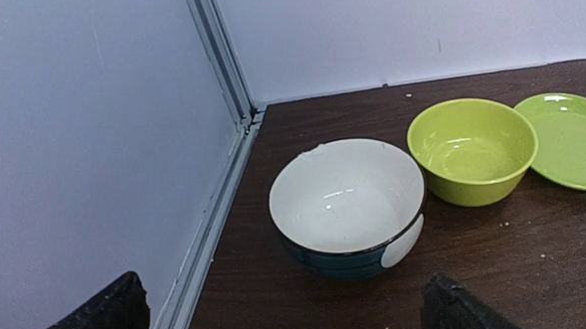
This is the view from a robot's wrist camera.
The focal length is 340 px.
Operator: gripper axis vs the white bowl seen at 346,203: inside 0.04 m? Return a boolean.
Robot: False
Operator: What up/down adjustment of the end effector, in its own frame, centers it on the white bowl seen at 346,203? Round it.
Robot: Down 0.08 m.
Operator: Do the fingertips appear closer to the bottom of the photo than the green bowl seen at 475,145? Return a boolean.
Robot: True.
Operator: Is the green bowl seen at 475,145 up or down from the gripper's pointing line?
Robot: Down.
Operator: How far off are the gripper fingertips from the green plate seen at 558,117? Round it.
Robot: About 0.36 m.
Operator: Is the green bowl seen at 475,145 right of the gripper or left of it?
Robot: Right.
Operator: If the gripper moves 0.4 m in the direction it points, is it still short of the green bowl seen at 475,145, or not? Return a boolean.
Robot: False
